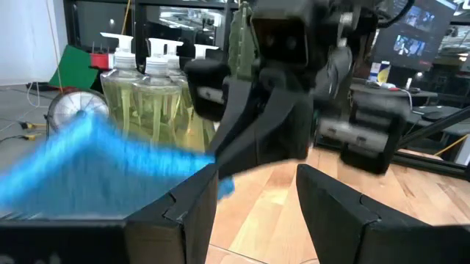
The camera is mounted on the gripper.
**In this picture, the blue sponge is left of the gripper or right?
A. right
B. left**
B

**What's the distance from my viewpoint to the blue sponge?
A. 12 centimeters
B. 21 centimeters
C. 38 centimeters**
A

